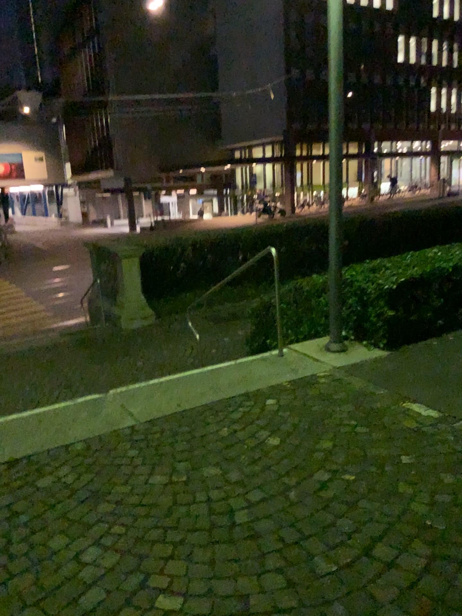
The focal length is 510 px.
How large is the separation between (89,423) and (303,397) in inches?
57.6

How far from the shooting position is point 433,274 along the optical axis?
4.88 meters

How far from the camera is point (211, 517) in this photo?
7.58 feet

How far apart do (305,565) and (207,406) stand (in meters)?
1.66

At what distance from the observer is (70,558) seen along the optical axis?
2.11 m

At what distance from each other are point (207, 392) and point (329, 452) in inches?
48.2

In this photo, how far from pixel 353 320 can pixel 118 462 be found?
285 cm

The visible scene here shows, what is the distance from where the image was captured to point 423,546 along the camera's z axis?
205 cm

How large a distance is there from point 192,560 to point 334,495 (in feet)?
2.46

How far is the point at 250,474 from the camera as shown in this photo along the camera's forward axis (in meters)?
2.65

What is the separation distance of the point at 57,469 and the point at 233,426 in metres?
1.06

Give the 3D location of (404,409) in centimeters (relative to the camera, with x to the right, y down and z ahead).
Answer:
(112, 69, 328)

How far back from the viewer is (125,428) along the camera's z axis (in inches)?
129

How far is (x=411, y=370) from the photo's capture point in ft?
13.0

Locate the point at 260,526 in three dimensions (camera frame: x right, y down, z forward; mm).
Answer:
(130, 981, 2229)

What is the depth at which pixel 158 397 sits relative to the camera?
375 cm

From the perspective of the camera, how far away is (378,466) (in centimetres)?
263

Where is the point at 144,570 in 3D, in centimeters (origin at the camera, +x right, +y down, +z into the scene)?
(-34, 106, 201)
